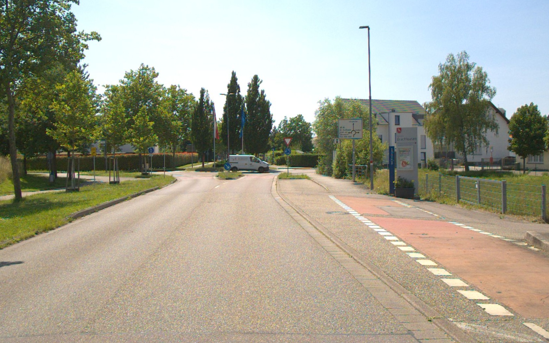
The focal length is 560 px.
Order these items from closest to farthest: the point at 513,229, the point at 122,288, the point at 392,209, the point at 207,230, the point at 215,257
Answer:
the point at 122,288 < the point at 215,257 < the point at 207,230 < the point at 513,229 < the point at 392,209

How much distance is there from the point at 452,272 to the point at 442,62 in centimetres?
6558

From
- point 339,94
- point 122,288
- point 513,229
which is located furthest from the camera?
point 339,94

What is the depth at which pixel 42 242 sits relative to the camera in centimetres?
1151

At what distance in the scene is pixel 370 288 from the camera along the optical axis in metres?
6.96

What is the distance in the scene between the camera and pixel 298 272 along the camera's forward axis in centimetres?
776

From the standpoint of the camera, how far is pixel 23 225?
44.8 ft

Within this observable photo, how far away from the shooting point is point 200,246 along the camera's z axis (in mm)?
10170

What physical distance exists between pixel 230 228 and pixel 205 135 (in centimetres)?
6032

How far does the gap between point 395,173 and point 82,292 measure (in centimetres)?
2266

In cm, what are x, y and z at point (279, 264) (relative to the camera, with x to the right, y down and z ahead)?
(7, 131, 841)

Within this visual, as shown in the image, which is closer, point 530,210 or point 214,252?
point 214,252

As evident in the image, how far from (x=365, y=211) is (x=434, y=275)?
999cm

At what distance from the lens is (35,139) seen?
48483mm

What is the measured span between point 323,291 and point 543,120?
66.7 meters

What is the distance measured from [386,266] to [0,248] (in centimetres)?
739

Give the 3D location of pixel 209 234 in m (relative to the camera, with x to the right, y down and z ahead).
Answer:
(-1.37, 1.26, 11.89)

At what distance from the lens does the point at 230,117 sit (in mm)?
78620

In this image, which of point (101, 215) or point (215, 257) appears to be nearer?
point (215, 257)

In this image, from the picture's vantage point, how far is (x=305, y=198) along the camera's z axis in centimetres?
2300

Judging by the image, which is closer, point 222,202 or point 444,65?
point 222,202

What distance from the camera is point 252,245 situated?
10.3 metres

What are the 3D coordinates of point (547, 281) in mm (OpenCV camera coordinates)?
(3475, 1337, 7335)
